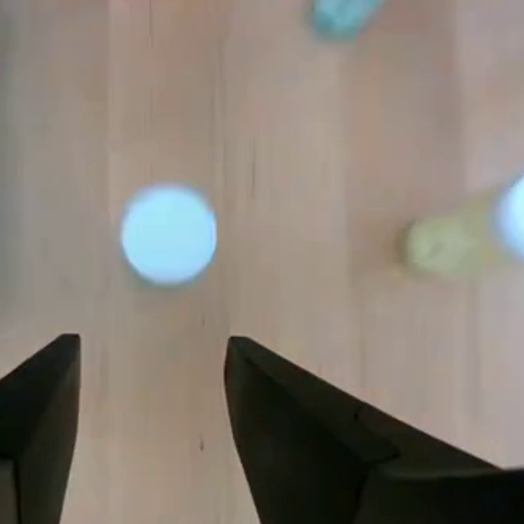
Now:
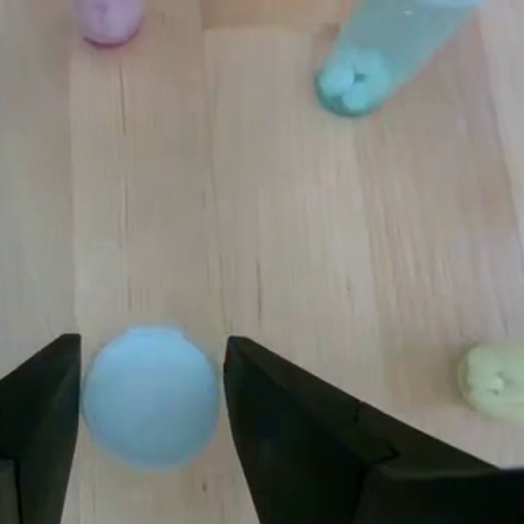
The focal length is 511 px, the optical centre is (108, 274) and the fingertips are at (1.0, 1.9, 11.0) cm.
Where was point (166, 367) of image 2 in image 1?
[178, 214]
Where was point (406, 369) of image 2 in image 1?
[364, 240]
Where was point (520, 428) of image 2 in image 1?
[444, 279]
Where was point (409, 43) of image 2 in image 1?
out of view
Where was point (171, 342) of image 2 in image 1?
[183, 199]
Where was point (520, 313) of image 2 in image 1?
[456, 198]
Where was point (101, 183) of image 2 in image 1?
[131, 92]
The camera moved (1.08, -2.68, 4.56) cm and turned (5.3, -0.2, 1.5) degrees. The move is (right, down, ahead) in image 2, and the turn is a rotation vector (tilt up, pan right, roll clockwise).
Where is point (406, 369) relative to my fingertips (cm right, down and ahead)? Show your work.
Match in image 1: (364, 240)
Lens distortion: small
Without the rotation = (364, 240) rotated by (-5.3, 0.2, -1.5) degrees = (365, 281)
Shift in y = 281 − 369 = -88 px
Pixels from centre = 281 − 274 = 7 px
Depth = (focal length × move down − pixels from centre × move ahead) ÷ shift = (511 × (-2.68) − 7 × 4.56) ÷ (-88) = (-1369.48 − 31.92) ÷ (-88) = -1401.4 ÷ (-88) = 15.9 cm
Right of the camera = (x − centre x) × depth ÷ focal length = (406 − 108) × 15.9 ÷ 511 = 9.3 cm
Down from the camera = (y − centre y) × depth ÷ focal length = (369 − 274) × 15.9 ÷ 511 = 3.0 cm
From the fingertips = (right, down, depth) − fingertips = (9.3, 3.0, 15.9) − (1.0, 1.9, 11.0) = (8.3, 1.1, 4.9) cm
Between the fingers? no
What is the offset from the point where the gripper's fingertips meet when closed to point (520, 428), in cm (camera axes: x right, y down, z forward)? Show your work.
Match in image 1: (444, 279)
Lens distortion: small
Without the rotation = (444, 279) rotated by (-5.3, 0.2, -1.5) degrees = (449, 318)
Shift in y = 318 − 428 = -110 px
Pixels from centre = 318 − 274 = 44 px
Depth = (focal length × move down − pixels from centre × move ahead) ÷ shift = (511 × (-2.68) − 44 × 4.56) ÷ (-110) = (-1369.48 − 200.64) ÷ (-110) = -1570.12 ÷ (-110) = 14.3 cm
Right of the camera ≈ 11.7 cm
Down from the camera ≈ 4.4 cm
From the fingertips = (right, down, depth) − fingertips = (11.7, 4.4, 14.3) − (1.0, 1.9, 11.0) = (10.7, 2.5, 3.3) cm
Between the fingers? no
